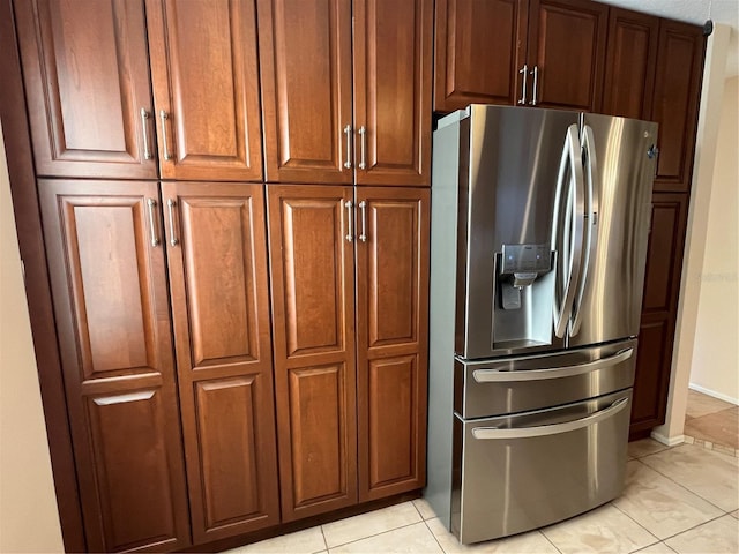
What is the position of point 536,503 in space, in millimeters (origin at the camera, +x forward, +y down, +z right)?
(1543, 973, 716)

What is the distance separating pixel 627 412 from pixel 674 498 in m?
0.59

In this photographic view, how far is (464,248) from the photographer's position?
4.42 ft

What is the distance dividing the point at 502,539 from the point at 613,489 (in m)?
0.61

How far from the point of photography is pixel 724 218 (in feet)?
8.96

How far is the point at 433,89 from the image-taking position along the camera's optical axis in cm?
147

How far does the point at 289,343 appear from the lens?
1438 mm

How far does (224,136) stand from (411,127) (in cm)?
72

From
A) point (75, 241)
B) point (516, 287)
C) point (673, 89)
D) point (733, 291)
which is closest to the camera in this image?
point (75, 241)

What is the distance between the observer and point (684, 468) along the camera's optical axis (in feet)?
6.67

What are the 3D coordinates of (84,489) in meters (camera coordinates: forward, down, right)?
(1.27, 0.75, -1.01)

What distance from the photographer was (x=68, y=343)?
47.1 inches

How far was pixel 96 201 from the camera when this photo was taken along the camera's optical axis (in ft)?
3.83

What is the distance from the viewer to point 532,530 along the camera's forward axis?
5.28 feet

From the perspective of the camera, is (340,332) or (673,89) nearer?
(340,332)

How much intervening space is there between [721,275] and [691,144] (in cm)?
144

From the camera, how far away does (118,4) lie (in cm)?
112

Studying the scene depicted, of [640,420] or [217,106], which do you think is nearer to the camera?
[217,106]

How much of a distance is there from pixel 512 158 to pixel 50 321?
1662mm

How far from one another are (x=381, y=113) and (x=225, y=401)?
1.28 m

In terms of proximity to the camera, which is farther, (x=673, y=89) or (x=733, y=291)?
(x=733, y=291)

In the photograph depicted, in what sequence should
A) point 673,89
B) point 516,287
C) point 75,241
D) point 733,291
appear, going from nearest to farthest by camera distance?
point 75,241, point 516,287, point 673,89, point 733,291

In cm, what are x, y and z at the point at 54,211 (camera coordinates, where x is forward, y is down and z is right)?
(113, -21, -99)
